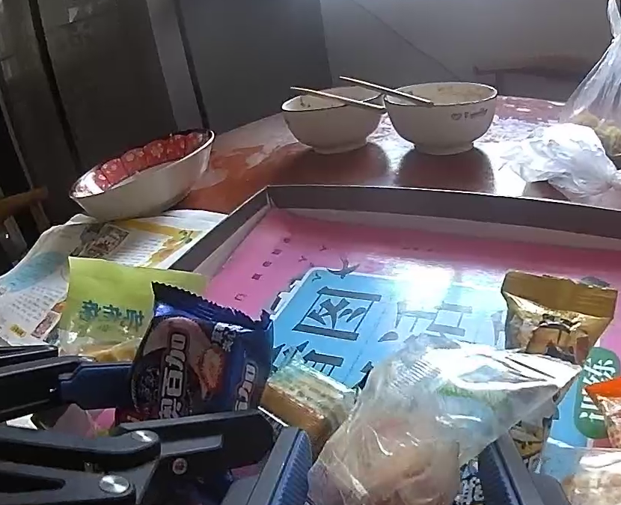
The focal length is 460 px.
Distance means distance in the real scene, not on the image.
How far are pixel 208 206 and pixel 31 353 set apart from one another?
292 millimetres

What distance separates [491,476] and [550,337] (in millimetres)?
58

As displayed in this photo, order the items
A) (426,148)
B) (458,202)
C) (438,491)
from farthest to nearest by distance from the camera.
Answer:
(426,148) → (458,202) → (438,491)

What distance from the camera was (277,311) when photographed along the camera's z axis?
259mm

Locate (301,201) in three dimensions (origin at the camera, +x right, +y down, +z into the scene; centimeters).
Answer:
(-0.7, -3.6, 33.0)

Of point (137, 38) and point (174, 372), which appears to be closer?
point (174, 372)

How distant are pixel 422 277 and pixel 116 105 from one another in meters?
0.98

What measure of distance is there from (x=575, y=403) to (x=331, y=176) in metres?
0.33

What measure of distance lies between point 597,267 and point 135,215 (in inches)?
16.18

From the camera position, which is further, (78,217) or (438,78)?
(438,78)

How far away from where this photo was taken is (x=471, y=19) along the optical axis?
1107 mm

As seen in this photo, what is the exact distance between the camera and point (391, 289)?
249mm

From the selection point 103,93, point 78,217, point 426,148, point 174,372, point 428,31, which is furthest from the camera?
point 428,31

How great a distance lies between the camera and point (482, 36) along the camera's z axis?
1116 millimetres

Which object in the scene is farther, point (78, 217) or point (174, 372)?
point (78, 217)

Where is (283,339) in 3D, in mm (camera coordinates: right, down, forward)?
(-15, 45, 237)

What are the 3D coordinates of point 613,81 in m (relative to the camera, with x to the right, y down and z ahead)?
(0.282, -0.180, 0.356)

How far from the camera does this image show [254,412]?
144 millimetres

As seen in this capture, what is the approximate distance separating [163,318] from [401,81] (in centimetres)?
129.5

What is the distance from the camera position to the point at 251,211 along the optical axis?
0.33m

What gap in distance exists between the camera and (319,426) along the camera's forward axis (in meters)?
0.14

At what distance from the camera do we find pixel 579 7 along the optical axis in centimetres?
93.2

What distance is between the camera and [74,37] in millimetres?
946
